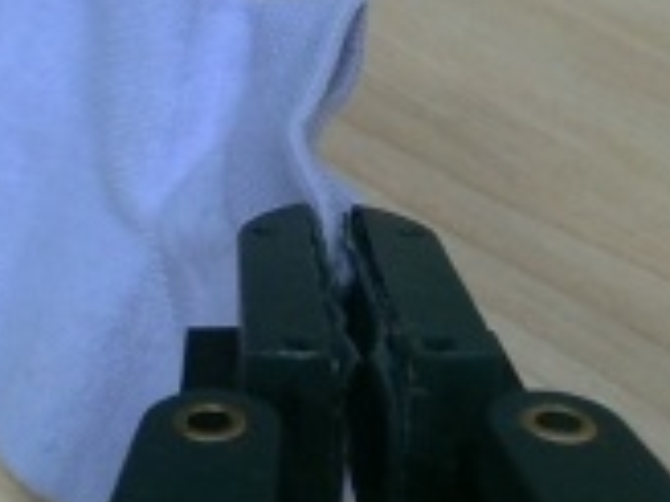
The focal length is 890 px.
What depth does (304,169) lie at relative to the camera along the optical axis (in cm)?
10.8

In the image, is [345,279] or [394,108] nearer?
[345,279]

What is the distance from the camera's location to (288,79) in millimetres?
116

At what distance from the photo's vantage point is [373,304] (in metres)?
0.089

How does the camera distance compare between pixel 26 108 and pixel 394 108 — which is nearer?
pixel 26 108

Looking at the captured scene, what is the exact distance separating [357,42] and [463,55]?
0.258 ft

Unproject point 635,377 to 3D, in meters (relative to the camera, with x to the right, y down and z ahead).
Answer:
(0.052, 0.022, 0.160)

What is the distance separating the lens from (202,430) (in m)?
0.072

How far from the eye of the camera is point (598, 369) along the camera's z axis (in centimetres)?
16.1

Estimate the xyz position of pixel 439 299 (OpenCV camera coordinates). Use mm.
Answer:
(10, 5, 86)

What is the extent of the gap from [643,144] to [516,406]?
12.4 centimetres

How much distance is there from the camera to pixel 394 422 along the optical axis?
0.260 feet

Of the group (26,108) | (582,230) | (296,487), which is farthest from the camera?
(582,230)

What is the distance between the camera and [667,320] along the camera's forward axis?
16.6 cm

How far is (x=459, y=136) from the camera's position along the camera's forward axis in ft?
0.614

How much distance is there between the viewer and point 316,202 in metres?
0.105

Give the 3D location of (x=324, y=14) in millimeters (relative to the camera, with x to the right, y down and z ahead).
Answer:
(-2, -33, 124)

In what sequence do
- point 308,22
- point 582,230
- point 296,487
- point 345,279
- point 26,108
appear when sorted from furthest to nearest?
point 582,230 → point 26,108 → point 308,22 → point 345,279 → point 296,487

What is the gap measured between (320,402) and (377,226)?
31 millimetres

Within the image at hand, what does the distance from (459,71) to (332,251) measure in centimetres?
10.7

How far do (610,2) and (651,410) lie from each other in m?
0.096

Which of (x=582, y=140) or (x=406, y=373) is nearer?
(x=406, y=373)
